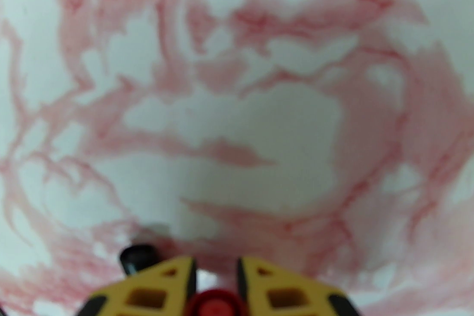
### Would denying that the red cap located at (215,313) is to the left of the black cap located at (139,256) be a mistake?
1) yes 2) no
2

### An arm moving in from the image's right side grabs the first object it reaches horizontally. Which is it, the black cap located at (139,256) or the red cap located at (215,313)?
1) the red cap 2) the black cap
1

